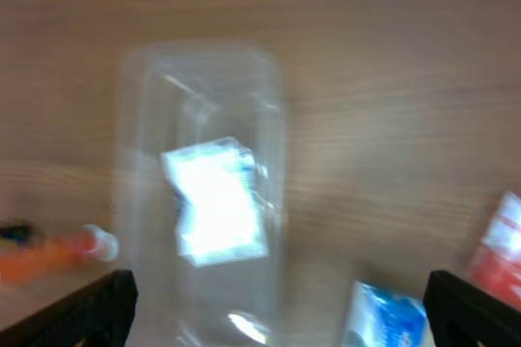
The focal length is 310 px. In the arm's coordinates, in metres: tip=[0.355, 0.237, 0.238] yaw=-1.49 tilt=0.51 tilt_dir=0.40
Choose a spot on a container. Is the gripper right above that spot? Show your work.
Container: at (200, 94)
Going straight down, the gripper lands at: (317, 215)
Gap right in the image ≈ -0.136 m
Gap up in the image ≈ 0.139 m
Image right, in the arm's axes = (cos(yaw), sin(yaw)) = (cos(-1.49), sin(-1.49)) = (0.081, -0.997)
Image up, in the arm's axes = (-sin(yaw), cos(yaw)) = (0.997, 0.081)
Move = gap right × image right + gap up × image up = -0.136 × (0.081, -0.997) + 0.139 × (0.997, 0.081) = (0.128, 0.147) m
New position = tip + move = (0.355, 0.237) + (0.128, 0.147) = (0.483, 0.384) m
Distance to move = √(0.128² + 0.147²) = 0.195 m
Lined up (within 0.02 m)? 0.195 ≥ 0.02, so no
